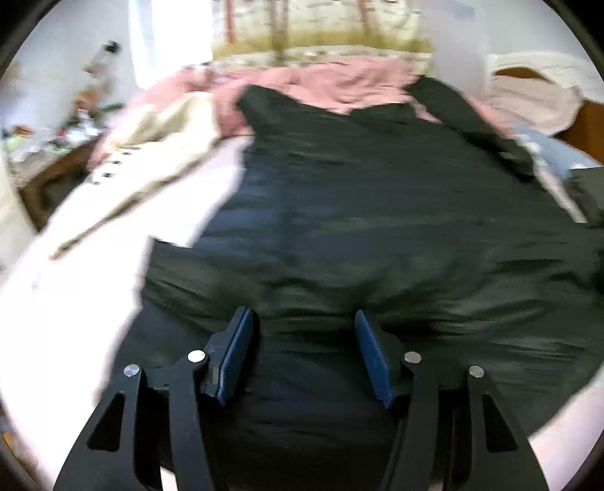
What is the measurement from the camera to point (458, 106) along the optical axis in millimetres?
389

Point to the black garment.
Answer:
(378, 227)

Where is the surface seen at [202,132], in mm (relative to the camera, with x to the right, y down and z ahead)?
(-245, -300, 488)

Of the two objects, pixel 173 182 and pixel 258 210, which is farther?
pixel 173 182

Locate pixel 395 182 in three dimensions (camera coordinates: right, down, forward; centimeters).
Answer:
(10.3, -7.6, 23.0)

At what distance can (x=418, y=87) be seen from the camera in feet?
1.575

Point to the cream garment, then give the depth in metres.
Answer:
(151, 159), 0.379 metres

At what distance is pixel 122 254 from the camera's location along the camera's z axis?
0.226 metres

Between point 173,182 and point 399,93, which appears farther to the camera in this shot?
point 399,93

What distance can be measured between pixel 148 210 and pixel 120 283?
0.165m

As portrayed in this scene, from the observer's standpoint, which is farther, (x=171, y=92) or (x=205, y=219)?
(x=171, y=92)

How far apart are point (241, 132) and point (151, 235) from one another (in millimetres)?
475

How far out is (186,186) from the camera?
1.172ft

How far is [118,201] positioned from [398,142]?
1.634 ft

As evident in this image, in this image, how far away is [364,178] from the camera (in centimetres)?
23.9

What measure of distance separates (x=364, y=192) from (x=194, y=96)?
21.37 inches

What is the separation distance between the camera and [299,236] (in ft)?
0.631

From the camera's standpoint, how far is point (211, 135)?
19.59 inches

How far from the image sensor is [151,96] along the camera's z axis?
0.473 m
